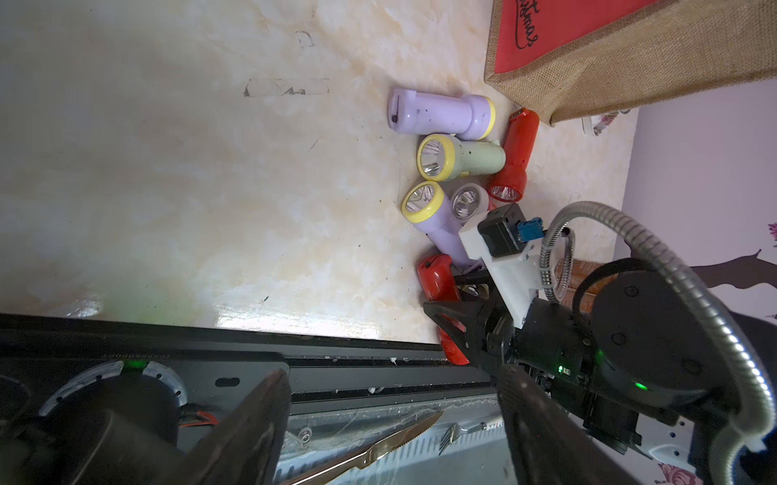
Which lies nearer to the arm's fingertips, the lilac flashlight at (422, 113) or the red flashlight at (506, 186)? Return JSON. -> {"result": "lilac flashlight"}
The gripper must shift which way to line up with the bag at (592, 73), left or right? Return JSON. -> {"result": "right"}
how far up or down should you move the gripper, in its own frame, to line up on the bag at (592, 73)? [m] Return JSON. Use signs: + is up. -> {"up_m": 0.104}
